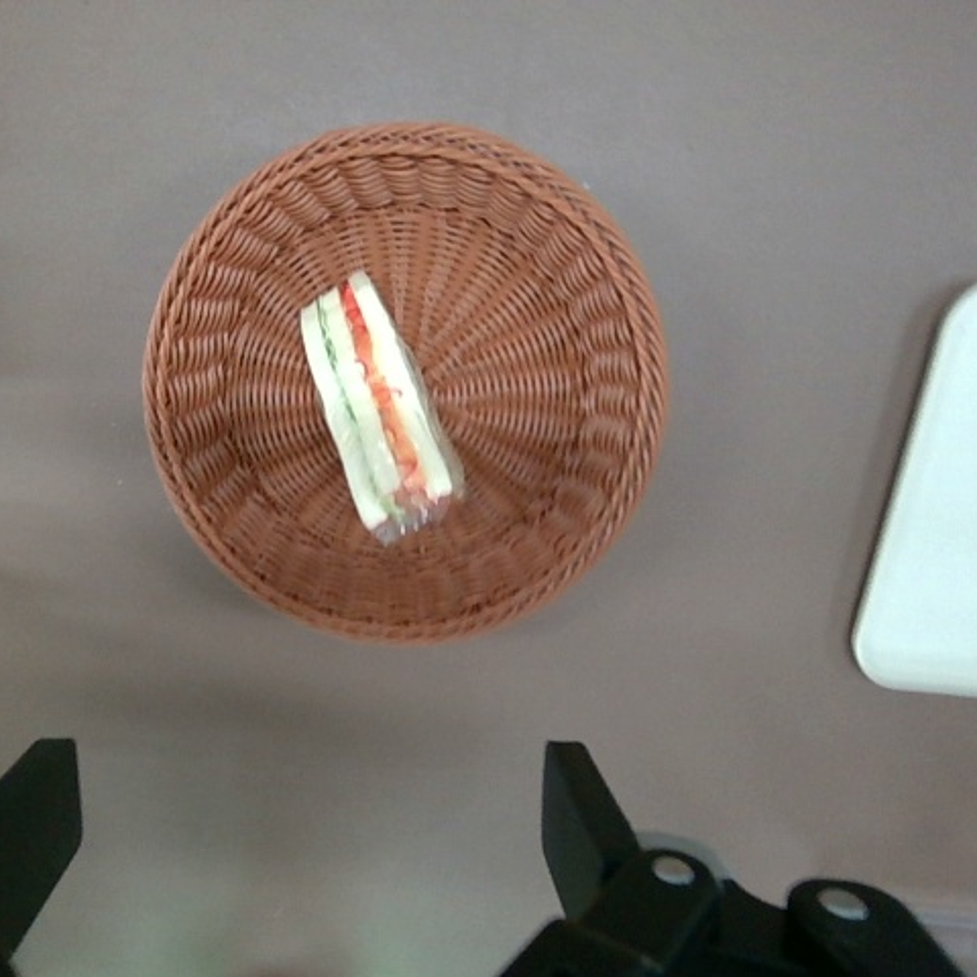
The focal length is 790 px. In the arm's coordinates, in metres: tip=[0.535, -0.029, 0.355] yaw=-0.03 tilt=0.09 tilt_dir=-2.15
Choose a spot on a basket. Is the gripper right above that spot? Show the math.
Basket: at (513, 283)
Spot straight below the gripper: (371, 491)
Gap right in the picture ≈ 0.079 m
Gap up in the picture ≈ 0.100 m
Picture right, in the arm's axes = (cos(yaw), sin(yaw)) = (cos(-0.03), sin(-0.03)) = (1.000, -0.030)
Picture up, in the arm's axes = (-sin(yaw), cos(yaw)) = (0.030, 1.000)
Move = gap right × picture right + gap up × picture up = 0.079 × (1.000, -0.030) + 0.100 × (0.030, 1.000) = (0.082, 0.098) m
New position = tip + move = (0.535, -0.029) + (0.082, 0.098) = (0.617, 0.069) m
Distance to move = √(0.082² + 0.098²) = 0.128 m
Lined up (within 0.02 m)? 0.128 ≥ 0.02, so no
